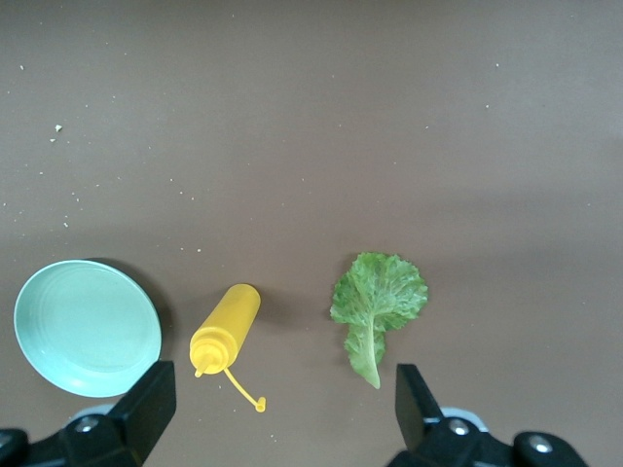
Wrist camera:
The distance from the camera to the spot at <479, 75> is 0.427 m.
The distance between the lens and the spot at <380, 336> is 0.495 m.
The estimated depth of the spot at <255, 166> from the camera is 0.462 m.
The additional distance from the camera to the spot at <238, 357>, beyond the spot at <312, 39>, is 0.095 m.
